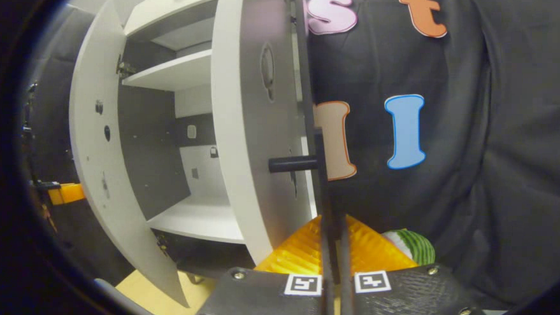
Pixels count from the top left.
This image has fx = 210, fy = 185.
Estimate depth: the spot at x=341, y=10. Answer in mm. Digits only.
545

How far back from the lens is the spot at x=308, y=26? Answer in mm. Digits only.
585

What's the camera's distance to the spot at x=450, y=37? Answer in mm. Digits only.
468

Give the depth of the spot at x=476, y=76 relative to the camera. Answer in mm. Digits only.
472

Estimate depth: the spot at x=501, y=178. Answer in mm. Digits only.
468

